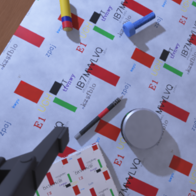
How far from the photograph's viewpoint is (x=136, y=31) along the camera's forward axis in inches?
16.39

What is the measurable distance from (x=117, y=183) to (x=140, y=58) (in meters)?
0.28

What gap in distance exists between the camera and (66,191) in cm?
35.4

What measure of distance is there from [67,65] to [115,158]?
0.734 ft

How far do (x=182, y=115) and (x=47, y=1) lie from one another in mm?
397

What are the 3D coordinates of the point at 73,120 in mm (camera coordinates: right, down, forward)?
(-51, 47, 392)

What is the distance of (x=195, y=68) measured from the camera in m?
0.41

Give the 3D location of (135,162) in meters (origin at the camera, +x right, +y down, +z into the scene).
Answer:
(0.082, 0.138, 0.388)

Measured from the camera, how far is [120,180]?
384mm

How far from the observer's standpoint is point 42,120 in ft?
1.28

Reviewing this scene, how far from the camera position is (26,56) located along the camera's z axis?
1.319ft

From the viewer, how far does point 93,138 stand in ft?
1.28

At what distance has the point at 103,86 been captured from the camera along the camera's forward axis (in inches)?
15.81

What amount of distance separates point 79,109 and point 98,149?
9.3 centimetres
